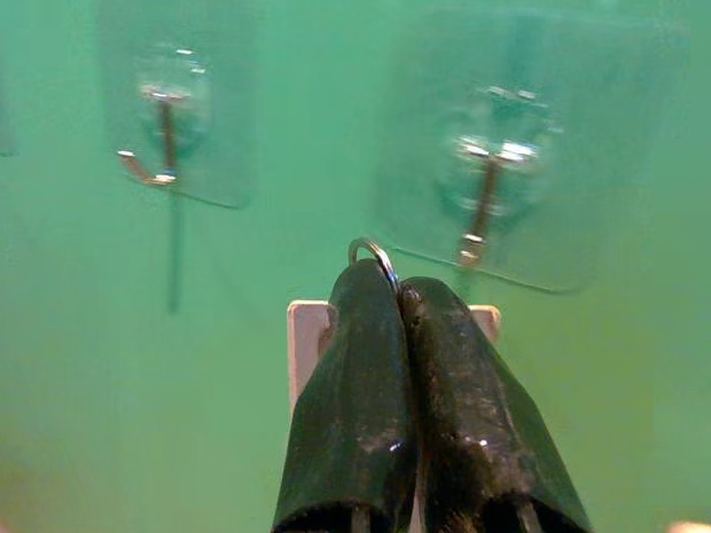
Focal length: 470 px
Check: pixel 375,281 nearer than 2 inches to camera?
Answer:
nope
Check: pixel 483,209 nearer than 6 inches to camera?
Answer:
yep
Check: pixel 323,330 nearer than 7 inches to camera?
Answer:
yep
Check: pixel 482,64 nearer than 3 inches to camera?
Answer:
nope
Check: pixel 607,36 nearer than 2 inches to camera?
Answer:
nope
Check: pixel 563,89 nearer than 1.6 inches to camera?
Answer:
nope
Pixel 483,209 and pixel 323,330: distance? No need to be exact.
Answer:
approximately 2 inches
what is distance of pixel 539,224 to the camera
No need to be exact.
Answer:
approximately 4 inches
